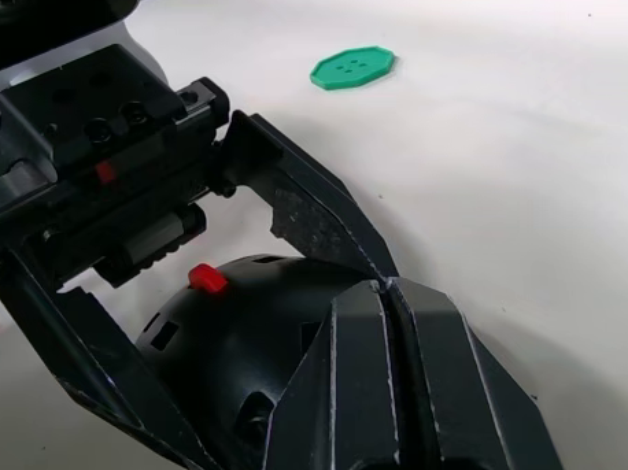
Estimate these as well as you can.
* **measured depth of the surface at (428, 380):** 6.4 cm
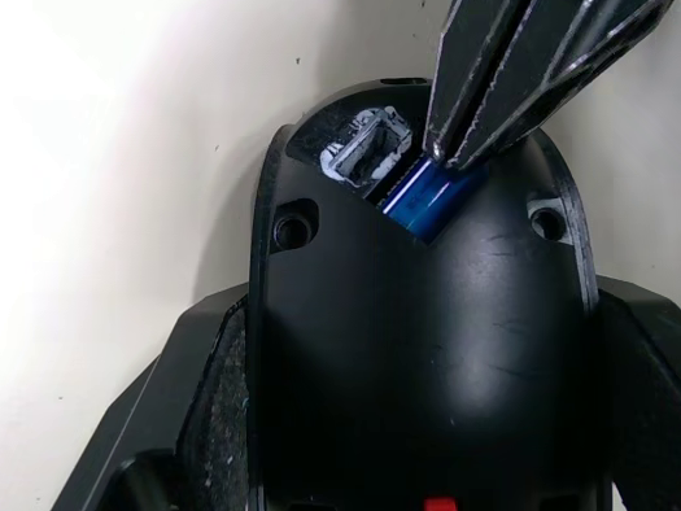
* **measured depth of the surface at (78, 252):** 11.3 cm
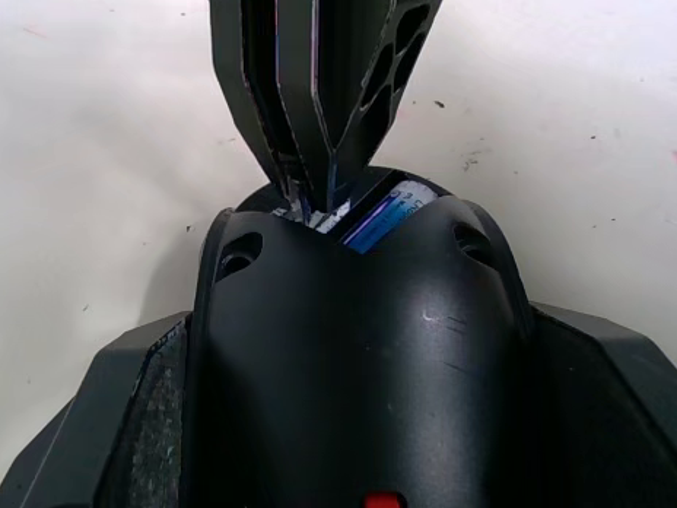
* **measured depth of the surface at (136, 202):** 13.7 cm
